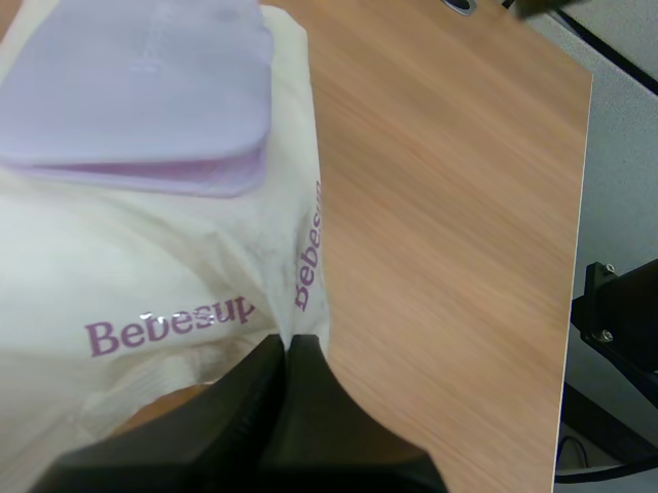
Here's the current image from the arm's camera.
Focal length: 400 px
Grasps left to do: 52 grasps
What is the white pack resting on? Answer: A wood-grain tabletop
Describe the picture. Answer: A white Bebesup pack with a lavender plastic lid lies on a wood-grain tabletop, with dark gripper fingers at the bottom edge.
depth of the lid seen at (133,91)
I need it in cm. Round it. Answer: 11
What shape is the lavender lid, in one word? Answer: Rectangular
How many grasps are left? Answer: There are 52 grasps left.
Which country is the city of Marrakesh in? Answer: Marrakesh is in Morocco.
